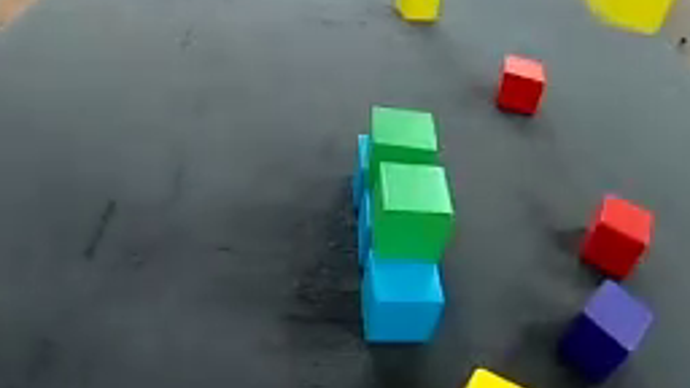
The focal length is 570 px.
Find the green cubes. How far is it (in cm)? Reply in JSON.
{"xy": [413, 211], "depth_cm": 22.4}
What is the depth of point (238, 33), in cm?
45.2
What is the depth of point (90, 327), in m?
0.249
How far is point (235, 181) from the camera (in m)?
0.322
